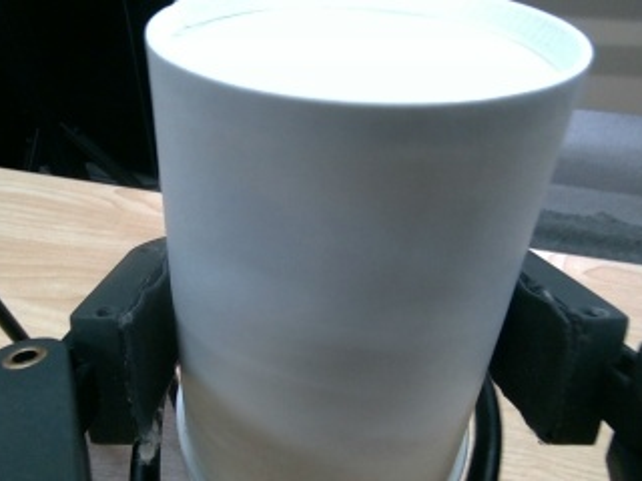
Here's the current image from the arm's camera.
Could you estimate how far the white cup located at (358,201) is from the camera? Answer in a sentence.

The range from the camera to the white cup located at (358,201) is 48mm.

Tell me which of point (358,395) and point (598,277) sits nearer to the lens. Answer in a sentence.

Of point (358,395) and point (598,277), the one in front from the camera's view is point (358,395).

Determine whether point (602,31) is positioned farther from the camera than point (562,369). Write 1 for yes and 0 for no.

1

